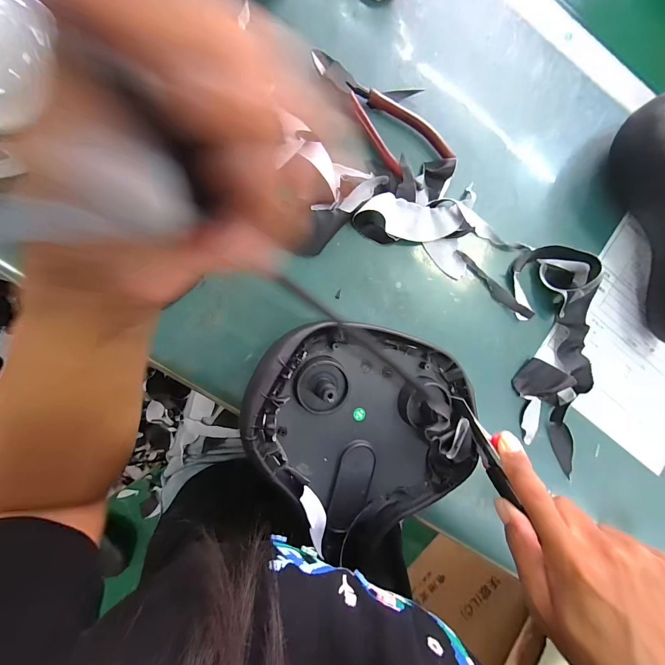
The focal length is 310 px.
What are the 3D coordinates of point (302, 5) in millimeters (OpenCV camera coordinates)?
(-28, -308, 294)

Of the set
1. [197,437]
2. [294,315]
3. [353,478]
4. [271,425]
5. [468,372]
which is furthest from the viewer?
[197,437]

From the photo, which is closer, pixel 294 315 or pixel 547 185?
pixel 294 315

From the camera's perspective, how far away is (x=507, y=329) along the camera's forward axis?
0.325 metres

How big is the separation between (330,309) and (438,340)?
4.50 inches

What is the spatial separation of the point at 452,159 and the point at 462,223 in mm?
60

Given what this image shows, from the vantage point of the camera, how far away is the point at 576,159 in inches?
13.57

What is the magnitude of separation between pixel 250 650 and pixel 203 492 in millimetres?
246

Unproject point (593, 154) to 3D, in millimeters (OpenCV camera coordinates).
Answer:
(290, -198, 347)

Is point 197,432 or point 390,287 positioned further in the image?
point 197,432

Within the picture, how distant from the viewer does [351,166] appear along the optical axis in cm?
30.0

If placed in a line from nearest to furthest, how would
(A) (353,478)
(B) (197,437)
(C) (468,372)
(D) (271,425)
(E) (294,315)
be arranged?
(D) (271,425)
(A) (353,478)
(E) (294,315)
(C) (468,372)
(B) (197,437)

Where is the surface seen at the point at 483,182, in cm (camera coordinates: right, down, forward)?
(15.6, -15.6, 32.3)

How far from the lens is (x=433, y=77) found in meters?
0.310

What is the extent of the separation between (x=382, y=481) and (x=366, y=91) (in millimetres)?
350

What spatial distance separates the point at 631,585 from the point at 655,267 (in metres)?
0.324

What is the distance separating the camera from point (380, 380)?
257 mm

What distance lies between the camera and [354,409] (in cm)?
25.0

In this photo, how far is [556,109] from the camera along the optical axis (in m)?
0.339

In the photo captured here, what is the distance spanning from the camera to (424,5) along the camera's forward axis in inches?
12.21

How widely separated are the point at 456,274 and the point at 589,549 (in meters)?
0.228

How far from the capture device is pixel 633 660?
0.154 meters

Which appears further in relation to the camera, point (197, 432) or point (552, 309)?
point (197, 432)
